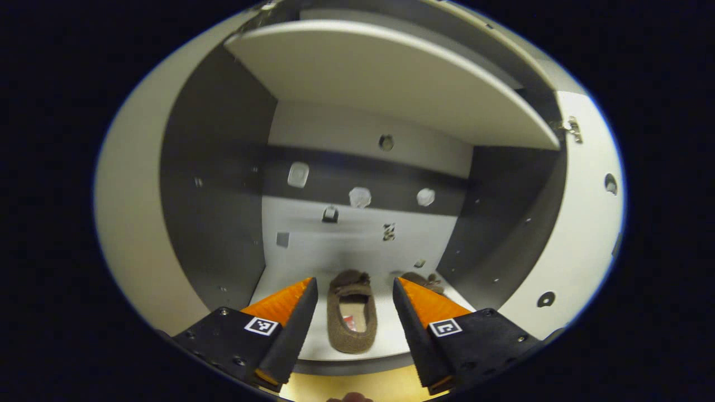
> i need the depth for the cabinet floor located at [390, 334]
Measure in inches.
roughly 9.7 in
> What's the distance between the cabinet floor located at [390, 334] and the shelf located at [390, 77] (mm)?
roughly 454 mm
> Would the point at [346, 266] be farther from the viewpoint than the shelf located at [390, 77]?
yes
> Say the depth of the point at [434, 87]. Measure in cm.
roughly 15.4 cm
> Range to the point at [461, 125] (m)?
roughly 0.263 m
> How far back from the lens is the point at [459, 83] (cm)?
roughly 12.5 cm
